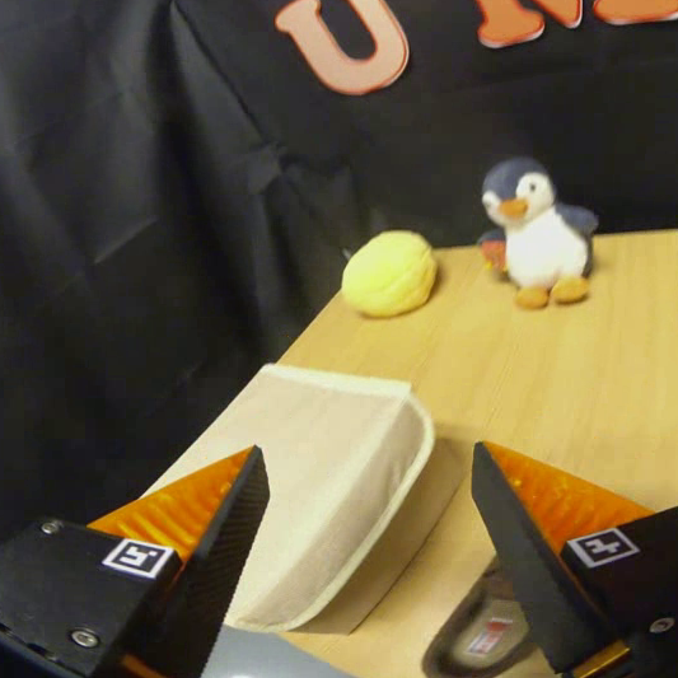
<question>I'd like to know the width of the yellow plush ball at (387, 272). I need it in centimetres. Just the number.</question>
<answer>14.7</answer>
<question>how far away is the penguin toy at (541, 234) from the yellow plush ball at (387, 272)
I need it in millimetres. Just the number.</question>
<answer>250</answer>
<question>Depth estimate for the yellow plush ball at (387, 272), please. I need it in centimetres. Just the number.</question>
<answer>66.2</answer>
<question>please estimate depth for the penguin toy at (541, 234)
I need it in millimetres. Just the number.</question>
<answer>526</answer>
